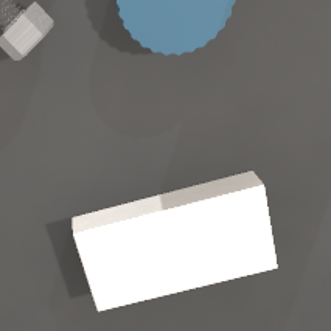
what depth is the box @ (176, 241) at Roughly 33.2 cm
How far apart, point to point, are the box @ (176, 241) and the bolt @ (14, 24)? Roughly 14.9 cm
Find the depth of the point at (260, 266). Roughly 34.7 cm
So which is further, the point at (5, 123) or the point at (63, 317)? The point at (63, 317)
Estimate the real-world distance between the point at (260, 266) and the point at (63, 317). Roughly 13.0 cm
